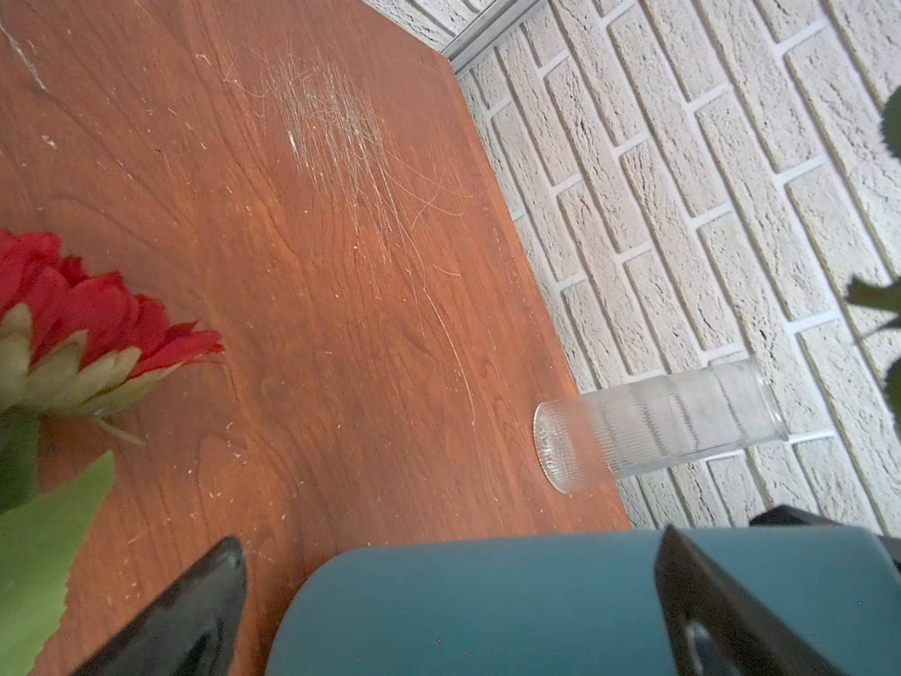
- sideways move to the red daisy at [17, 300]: left by 11.5 centimetres
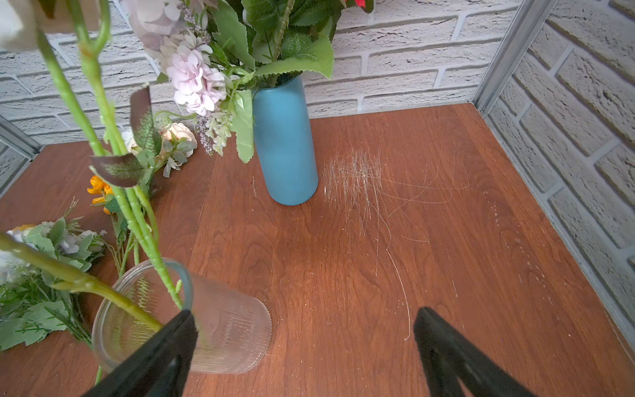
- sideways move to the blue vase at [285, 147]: left by 2.2 centimetres
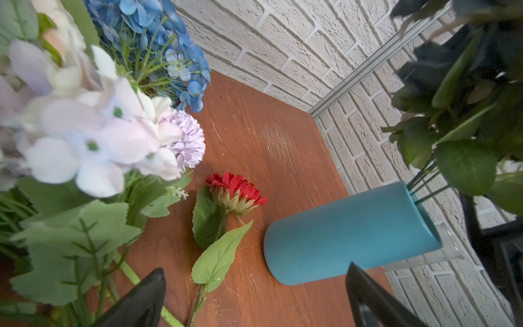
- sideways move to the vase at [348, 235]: right by 11.0 centimetres
